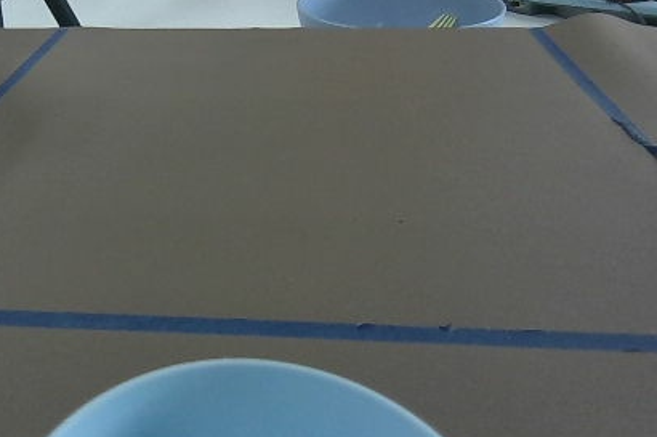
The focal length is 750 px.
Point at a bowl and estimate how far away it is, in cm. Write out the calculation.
Position in the image: (375, 4)
Opposite edges: (297, 4), (503, 4)
Span in pixels = 503 - 297 = 206 px
True span ~ 19.8 cm
Distance from the camera = focal length * true span / span in pixels = 750 * 19.8 / 206 = 72.1 cm
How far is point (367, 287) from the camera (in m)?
0.31
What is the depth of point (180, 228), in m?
0.35
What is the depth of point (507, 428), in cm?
23.9
